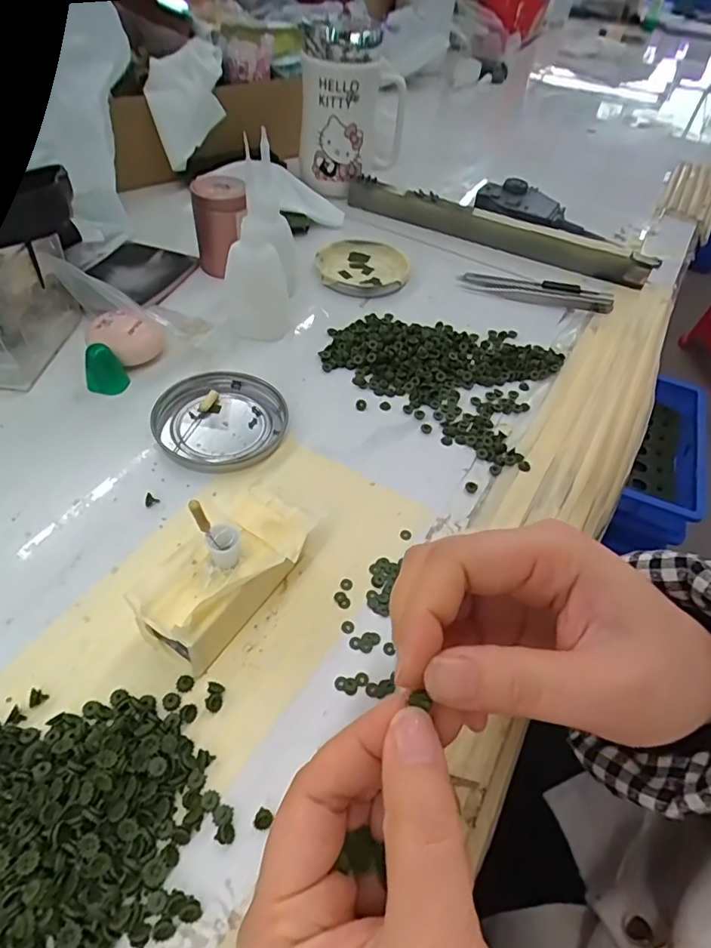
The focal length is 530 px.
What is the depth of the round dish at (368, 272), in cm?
46.3
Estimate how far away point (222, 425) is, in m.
0.324
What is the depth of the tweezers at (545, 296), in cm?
45.9
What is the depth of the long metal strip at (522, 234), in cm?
50.9
